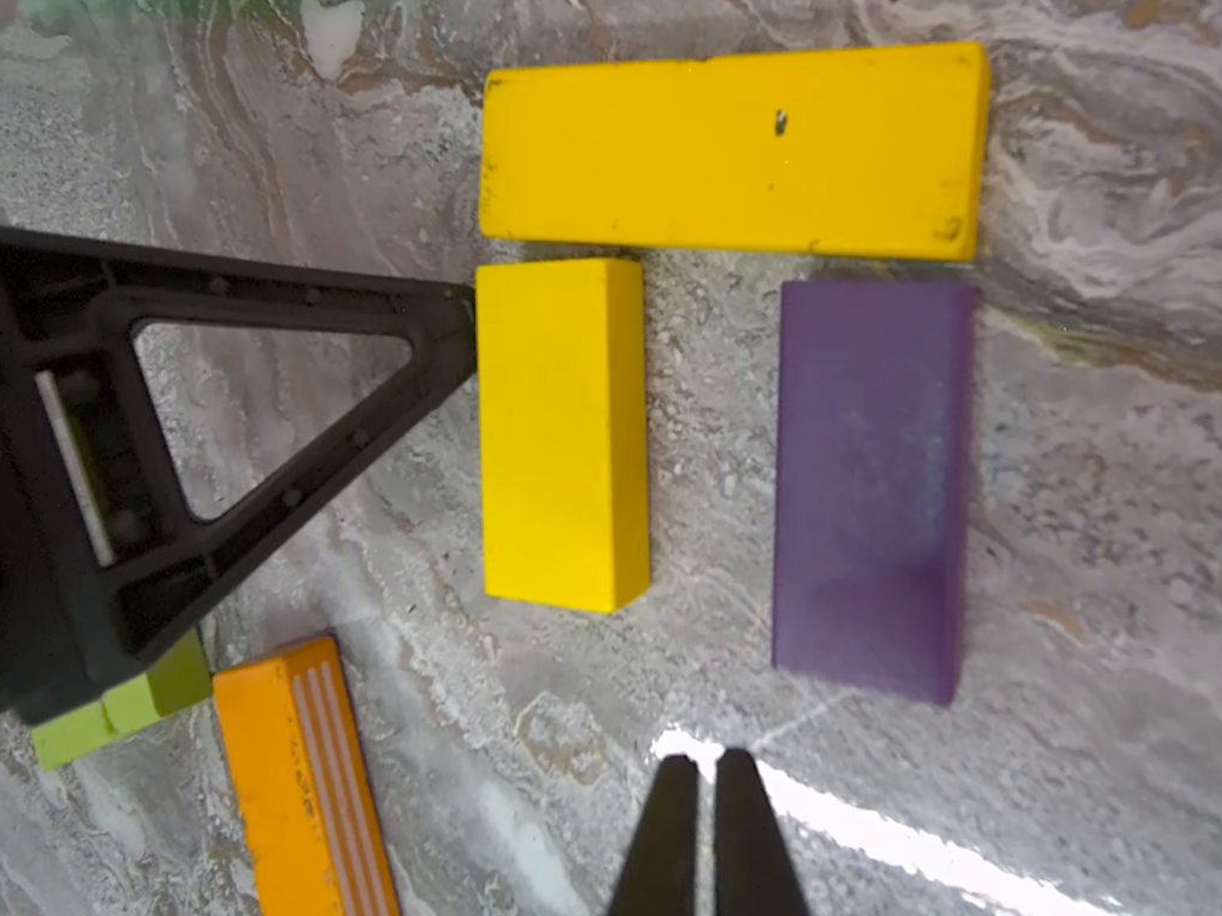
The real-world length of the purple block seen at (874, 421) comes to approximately 59 mm.
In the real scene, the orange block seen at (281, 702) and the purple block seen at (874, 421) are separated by 151 mm, point to point.
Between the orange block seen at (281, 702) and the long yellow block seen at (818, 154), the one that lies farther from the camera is the orange block.
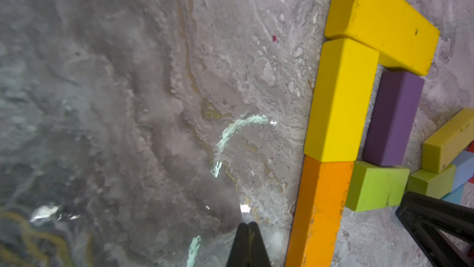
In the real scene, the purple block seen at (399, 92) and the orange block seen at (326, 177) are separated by 75 mm, point to point.
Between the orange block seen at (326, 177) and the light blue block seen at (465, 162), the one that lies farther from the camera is the light blue block.
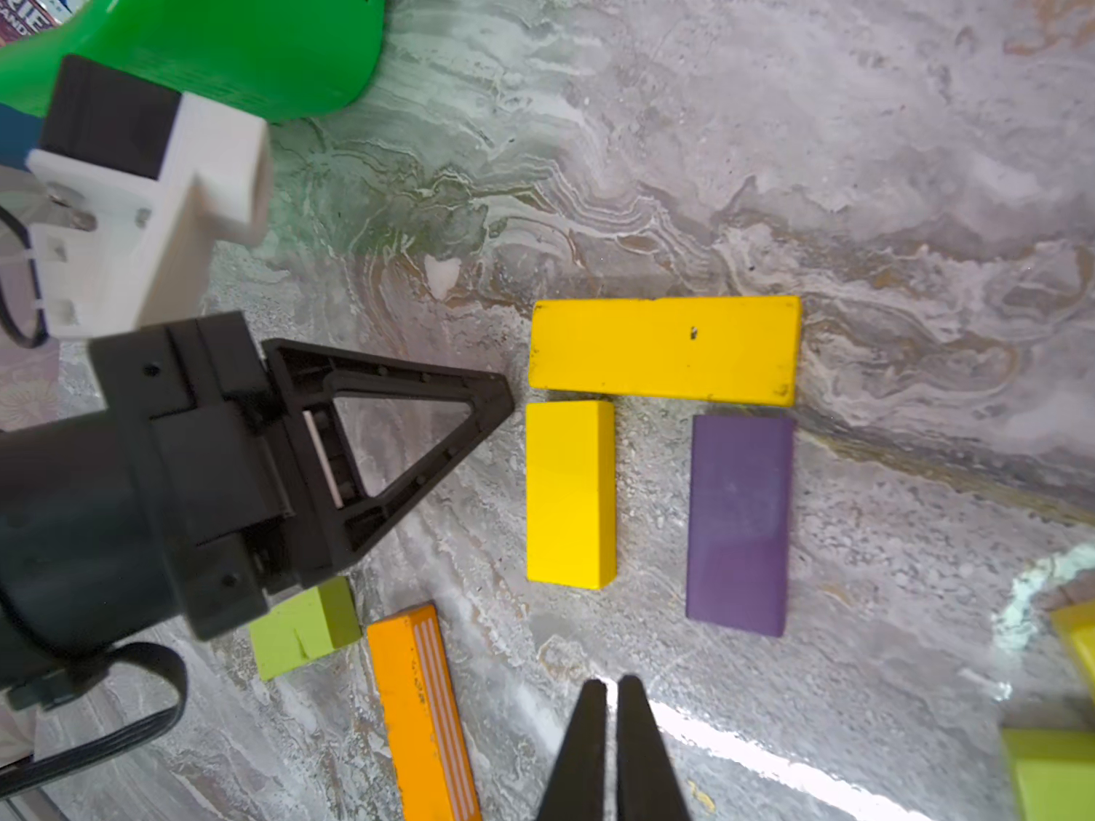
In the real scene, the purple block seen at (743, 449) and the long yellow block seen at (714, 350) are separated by 29 mm, point to point.
